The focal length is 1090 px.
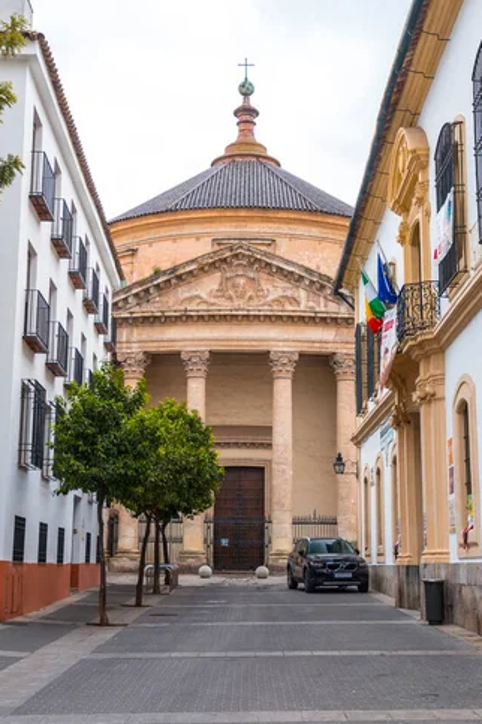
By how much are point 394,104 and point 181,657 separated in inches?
459

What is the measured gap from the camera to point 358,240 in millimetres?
29723

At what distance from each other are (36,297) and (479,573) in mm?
10994

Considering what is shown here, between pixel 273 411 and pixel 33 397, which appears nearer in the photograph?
pixel 33 397

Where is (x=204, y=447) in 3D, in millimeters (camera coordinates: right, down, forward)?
(-1063, 2473, 31587)

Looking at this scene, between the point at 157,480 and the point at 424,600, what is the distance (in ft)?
29.5

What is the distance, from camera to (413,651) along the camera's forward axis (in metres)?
14.0

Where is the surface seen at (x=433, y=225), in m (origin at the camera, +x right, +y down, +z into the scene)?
(3.41, -2.42, 19.24)

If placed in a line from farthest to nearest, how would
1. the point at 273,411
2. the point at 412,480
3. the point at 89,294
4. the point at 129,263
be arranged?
the point at 129,263 → the point at 273,411 → the point at 89,294 → the point at 412,480

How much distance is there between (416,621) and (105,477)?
605 centimetres

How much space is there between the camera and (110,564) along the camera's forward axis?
45.4m

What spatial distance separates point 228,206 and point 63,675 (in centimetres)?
4575

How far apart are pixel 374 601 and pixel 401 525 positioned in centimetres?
298

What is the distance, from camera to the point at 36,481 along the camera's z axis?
77.2 ft

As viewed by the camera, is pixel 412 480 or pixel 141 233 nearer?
pixel 412 480

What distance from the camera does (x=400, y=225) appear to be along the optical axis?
22.2m

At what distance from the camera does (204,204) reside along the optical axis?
57.5 metres

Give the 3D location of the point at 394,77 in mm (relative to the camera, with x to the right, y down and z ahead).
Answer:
(2801, -5192, 19754)

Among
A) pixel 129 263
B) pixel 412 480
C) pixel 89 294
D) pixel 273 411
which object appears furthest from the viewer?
pixel 129 263

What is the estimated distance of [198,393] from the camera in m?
47.6

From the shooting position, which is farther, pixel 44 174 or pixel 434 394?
pixel 44 174

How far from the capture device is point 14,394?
20.5 m

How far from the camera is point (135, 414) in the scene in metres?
21.5
